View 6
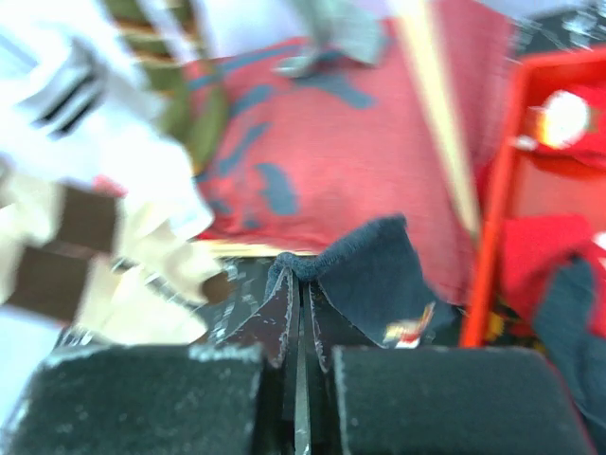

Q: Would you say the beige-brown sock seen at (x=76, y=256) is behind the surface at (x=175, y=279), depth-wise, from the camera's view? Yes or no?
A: no
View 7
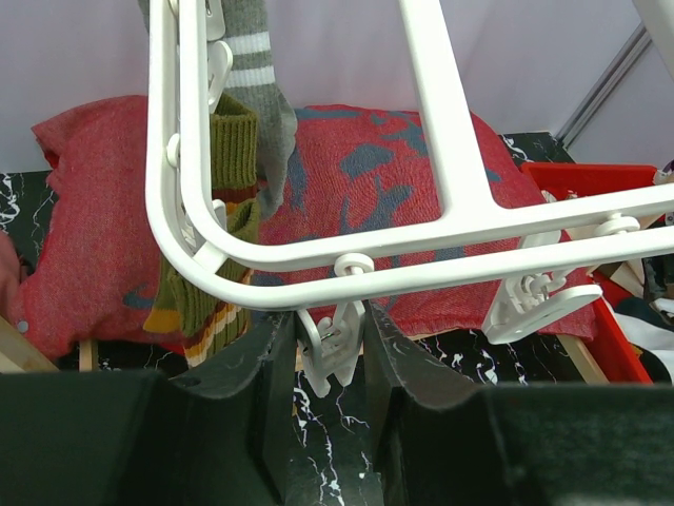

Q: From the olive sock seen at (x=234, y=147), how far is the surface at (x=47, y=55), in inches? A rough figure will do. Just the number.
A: 17
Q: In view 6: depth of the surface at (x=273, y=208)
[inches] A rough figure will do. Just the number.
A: 19
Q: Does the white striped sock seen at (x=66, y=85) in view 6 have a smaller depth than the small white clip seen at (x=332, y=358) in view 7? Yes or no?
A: no
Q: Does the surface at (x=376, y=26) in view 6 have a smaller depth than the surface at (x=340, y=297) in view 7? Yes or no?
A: no
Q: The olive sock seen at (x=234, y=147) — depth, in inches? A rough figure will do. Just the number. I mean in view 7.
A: 8
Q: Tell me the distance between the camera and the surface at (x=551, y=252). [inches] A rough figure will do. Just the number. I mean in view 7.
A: 4
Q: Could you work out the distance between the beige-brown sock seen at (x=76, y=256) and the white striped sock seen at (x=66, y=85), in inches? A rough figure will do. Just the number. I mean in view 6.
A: 6
